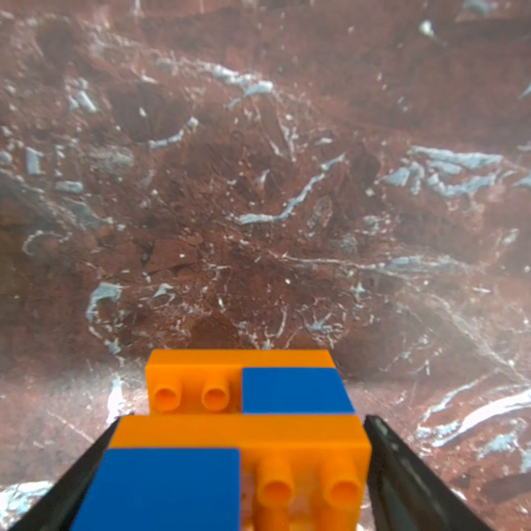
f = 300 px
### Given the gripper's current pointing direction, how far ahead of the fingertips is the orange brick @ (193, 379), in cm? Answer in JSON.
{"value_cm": 0.9}

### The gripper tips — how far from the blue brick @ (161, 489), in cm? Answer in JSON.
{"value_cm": 3.8}

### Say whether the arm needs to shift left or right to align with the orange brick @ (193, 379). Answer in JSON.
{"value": "left"}

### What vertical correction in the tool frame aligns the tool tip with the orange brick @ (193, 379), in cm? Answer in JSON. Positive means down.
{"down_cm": -1.1}

